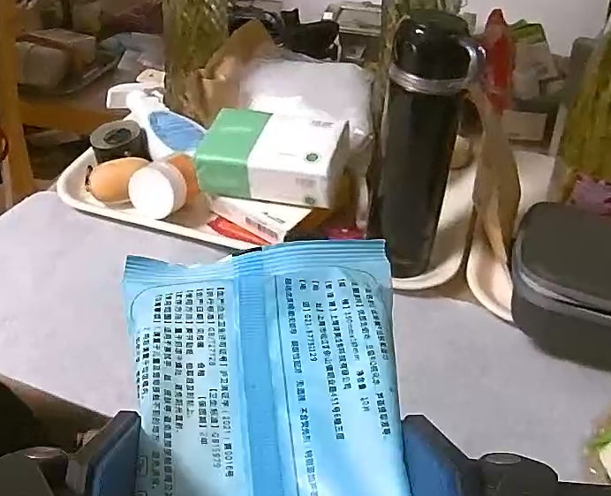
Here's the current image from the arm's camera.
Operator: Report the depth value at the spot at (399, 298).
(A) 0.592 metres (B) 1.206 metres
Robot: A
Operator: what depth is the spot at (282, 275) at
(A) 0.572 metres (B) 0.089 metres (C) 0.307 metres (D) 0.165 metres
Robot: D
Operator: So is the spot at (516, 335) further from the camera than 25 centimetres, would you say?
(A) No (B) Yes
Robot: B
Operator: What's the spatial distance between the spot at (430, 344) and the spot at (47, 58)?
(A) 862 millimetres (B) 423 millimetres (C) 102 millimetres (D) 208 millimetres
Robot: A
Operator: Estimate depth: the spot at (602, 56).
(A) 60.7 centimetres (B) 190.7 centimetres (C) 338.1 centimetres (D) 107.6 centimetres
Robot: A
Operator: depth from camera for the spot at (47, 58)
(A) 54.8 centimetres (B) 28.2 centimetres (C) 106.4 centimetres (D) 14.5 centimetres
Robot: C
